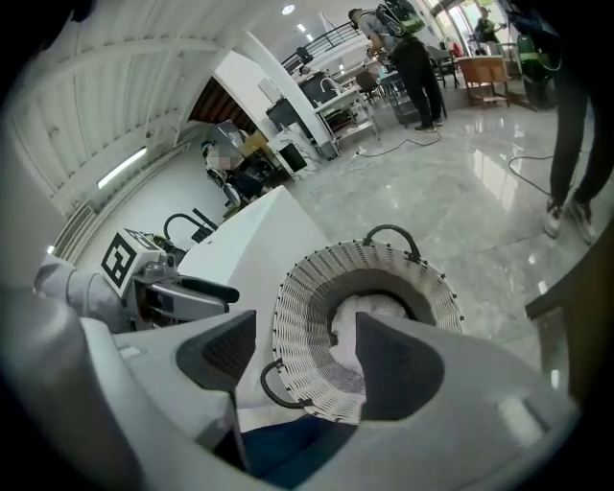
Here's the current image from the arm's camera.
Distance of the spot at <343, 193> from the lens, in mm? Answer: Roughly 1311 mm.
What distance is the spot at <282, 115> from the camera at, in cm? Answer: It's about 207.7 cm away.
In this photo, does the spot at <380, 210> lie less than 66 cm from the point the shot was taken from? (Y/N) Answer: N
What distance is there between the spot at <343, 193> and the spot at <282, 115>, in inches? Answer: It's about 82.2 in.
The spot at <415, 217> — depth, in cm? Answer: The spot at <415, 217> sits about 71.5 cm away.
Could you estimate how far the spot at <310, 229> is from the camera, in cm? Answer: The depth is 63.6 cm.
